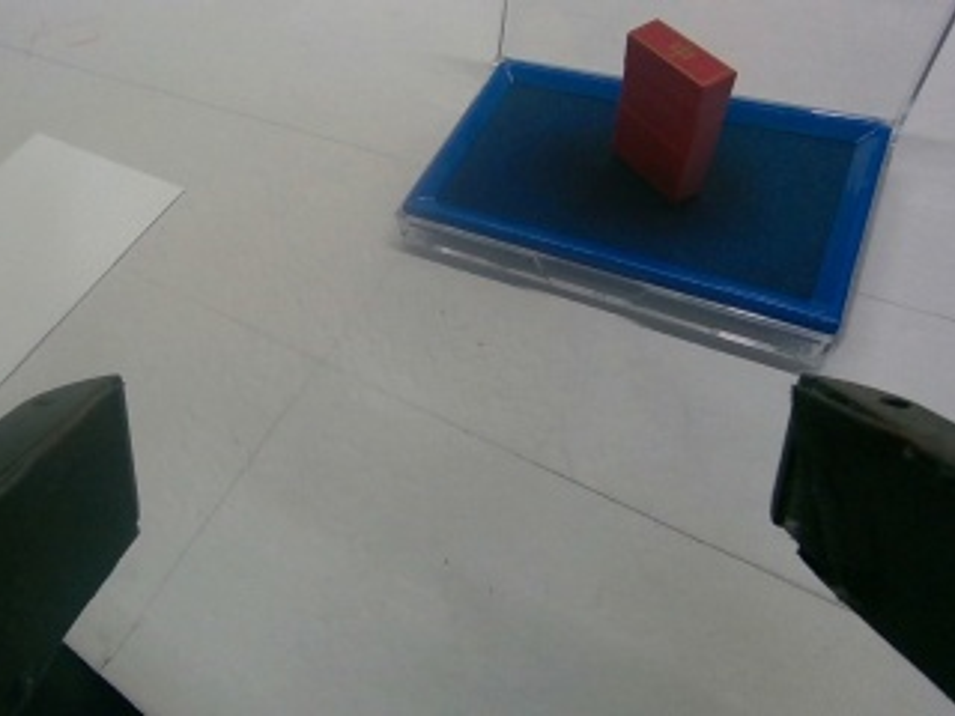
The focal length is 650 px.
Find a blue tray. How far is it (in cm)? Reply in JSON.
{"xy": [526, 186], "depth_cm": 21.8}
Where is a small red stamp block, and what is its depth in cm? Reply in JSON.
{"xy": [675, 82], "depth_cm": 17.8}
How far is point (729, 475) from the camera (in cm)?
17.1
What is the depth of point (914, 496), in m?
0.07
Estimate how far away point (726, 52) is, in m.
0.26
